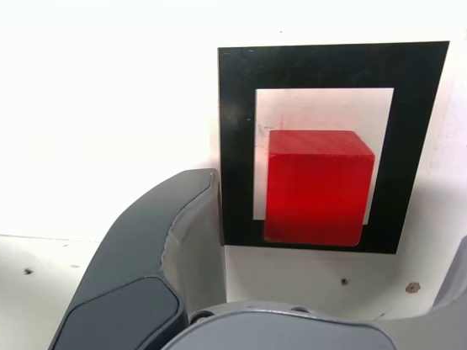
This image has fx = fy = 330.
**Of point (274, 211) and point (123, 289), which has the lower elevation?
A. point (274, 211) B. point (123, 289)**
A.

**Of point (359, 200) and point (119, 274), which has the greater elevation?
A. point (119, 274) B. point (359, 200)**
A.

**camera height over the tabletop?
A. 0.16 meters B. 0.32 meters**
A.

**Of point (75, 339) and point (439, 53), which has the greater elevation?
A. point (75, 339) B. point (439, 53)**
A.

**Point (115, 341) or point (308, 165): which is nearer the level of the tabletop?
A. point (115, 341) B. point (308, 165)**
B.

